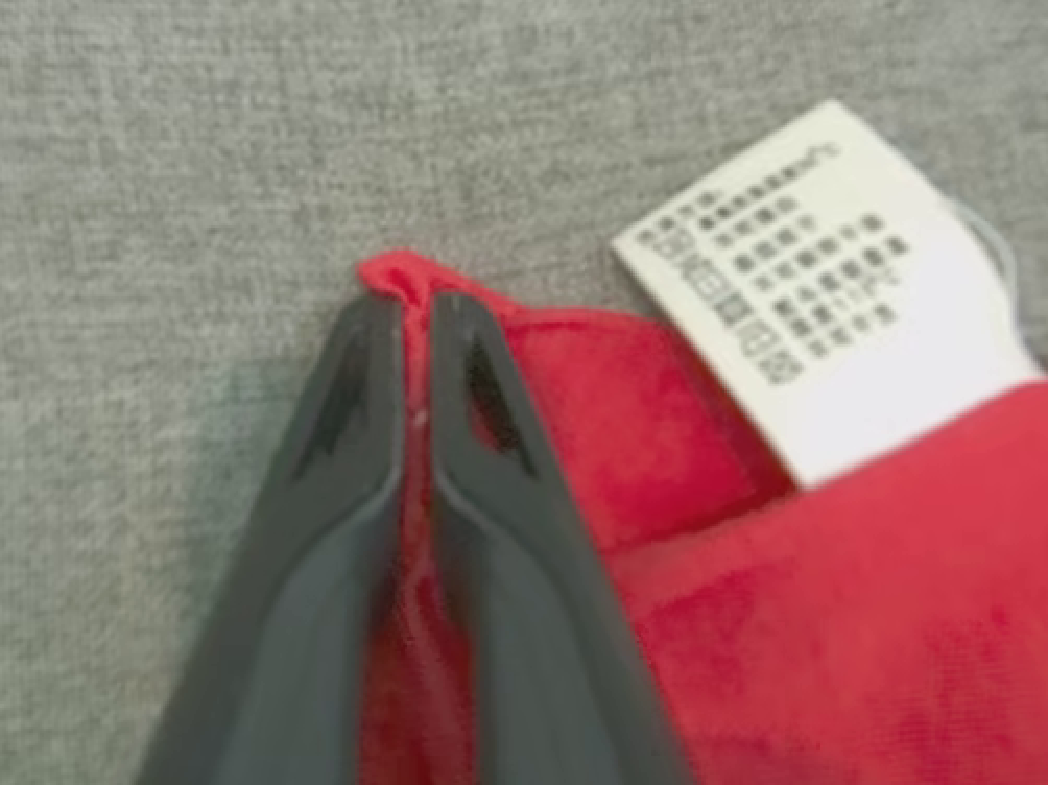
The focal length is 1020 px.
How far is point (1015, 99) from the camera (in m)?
0.097
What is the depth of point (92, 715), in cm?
8.0
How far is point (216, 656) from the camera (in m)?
0.065
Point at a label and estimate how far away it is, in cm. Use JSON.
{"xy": [815, 270], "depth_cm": 8.8}
